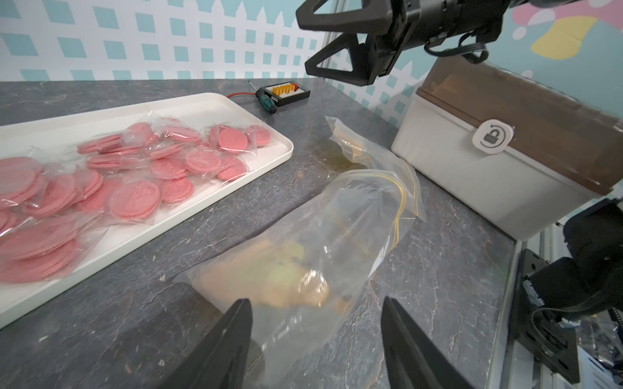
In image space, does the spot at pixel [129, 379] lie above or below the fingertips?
In the photo, the spot at pixel [129, 379] is below the fingertips.
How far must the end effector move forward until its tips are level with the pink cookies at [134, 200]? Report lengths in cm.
13.5 cm.
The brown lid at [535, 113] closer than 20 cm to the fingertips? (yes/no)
no
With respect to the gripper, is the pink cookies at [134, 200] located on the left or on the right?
Left, I think.
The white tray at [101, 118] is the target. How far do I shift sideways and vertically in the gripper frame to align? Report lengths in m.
To line the gripper up with the white tray at [101, 118] in its own frame, it should move 0.309 m left and 0.031 m up.
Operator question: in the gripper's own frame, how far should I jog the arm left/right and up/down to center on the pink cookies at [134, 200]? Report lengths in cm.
Aligning the claw with the pink cookies at [134, 200] in the gripper frame takes 18.7 cm left and 2.4 cm down.
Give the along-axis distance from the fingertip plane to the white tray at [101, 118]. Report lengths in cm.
26.3 cm.
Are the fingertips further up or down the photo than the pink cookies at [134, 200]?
In the photo, the fingertips appear further down.
